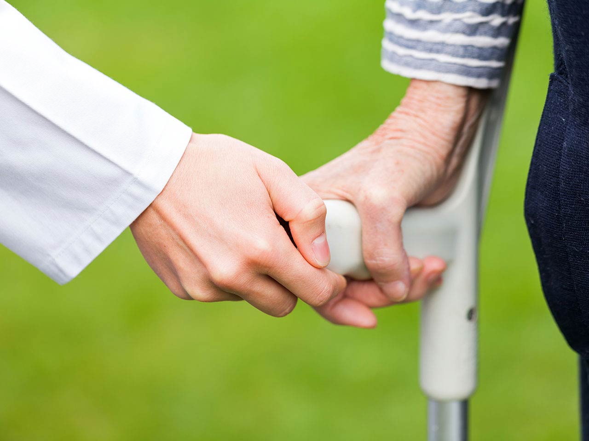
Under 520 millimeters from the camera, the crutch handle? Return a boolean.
False
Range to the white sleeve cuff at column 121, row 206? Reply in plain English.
Looking through the camera, the white sleeve cuff at column 121, row 206 is about 616 millimeters away.
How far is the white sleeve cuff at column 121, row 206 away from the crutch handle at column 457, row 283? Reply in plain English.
The real-world distance between the white sleeve cuff at column 121, row 206 and the crutch handle at column 457, row 283 is approximately 215 millimeters.
